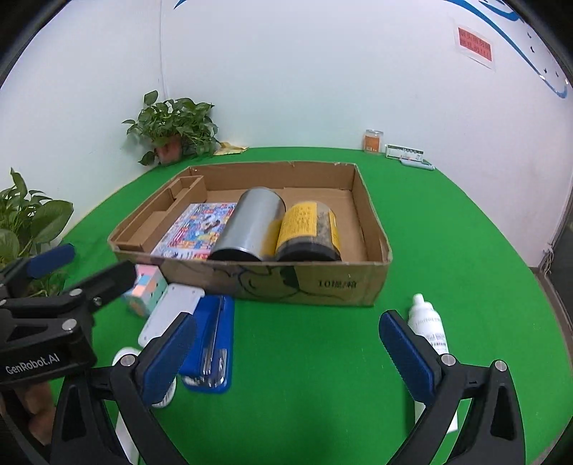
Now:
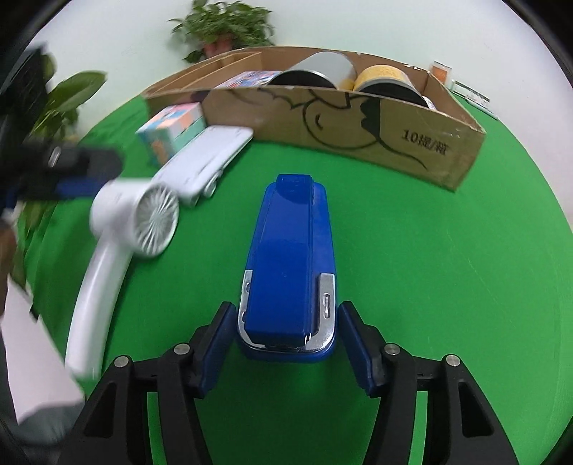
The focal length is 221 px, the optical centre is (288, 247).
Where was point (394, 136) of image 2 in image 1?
[311, 285]
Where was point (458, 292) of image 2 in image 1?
[374, 392]
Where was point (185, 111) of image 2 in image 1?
[149, 278]
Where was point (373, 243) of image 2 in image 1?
[302, 375]
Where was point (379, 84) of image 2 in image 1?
[295, 245]
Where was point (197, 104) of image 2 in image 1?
[157, 268]
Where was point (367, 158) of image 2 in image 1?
[294, 302]
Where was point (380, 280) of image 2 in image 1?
[308, 399]
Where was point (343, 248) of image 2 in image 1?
[280, 383]
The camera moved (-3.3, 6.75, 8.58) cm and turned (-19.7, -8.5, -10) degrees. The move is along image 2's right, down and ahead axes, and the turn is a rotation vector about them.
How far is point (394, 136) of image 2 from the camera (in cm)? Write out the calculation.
In image 1: (311, 285)
Lens distortion: too large to triangulate
Estimated depth ≈ 16.6 cm
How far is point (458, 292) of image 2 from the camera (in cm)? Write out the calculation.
In image 1: (374, 392)
Lens distortion: too large to triangulate
Estimated depth ≈ 13.2 cm
